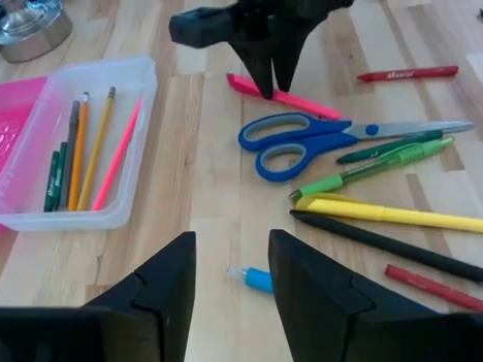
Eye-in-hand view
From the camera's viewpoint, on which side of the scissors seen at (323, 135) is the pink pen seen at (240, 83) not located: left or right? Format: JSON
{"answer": "right"}

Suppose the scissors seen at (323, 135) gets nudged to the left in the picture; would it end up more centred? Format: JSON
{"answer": "yes"}

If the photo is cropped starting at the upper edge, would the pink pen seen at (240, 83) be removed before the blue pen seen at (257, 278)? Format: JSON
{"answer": "yes"}

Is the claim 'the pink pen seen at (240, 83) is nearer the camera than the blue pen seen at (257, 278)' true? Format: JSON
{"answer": "no"}

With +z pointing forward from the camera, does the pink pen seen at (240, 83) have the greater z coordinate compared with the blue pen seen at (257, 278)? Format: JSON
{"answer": "yes"}

